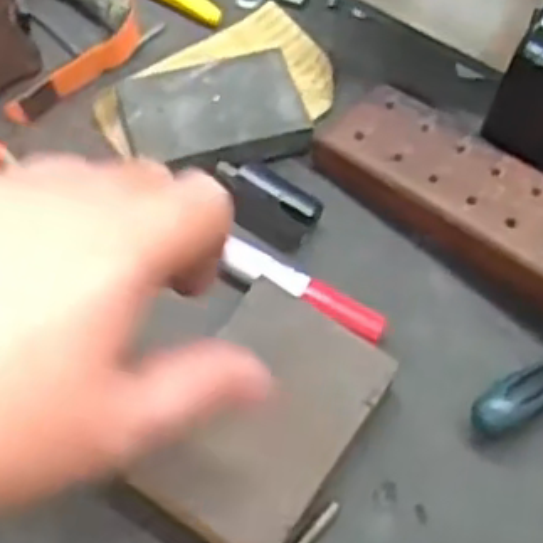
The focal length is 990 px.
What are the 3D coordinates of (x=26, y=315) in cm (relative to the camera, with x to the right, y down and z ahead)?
(-6.9, 1.2, 27.7)

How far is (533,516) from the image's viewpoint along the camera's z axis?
41.4 centimetres

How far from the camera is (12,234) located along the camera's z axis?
29.7cm

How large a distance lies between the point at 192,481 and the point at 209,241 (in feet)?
0.40

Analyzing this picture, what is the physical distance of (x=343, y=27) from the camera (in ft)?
1.70

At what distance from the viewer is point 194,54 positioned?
0.48 meters

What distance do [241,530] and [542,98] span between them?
0.22 metres

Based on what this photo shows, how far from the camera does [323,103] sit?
48.6 cm

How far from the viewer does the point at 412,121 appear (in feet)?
1.51

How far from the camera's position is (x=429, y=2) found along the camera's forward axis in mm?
450

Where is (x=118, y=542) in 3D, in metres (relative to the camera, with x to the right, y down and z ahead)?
(-0.061, 0.107, 0.396)

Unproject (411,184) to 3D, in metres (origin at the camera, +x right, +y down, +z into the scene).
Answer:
(0.063, -0.039, 0.443)

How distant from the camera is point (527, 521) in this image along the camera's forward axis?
1.354ft

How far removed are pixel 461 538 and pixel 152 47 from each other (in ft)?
0.92

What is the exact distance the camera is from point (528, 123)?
436 mm

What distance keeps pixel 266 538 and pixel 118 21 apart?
25.9cm

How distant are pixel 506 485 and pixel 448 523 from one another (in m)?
0.03
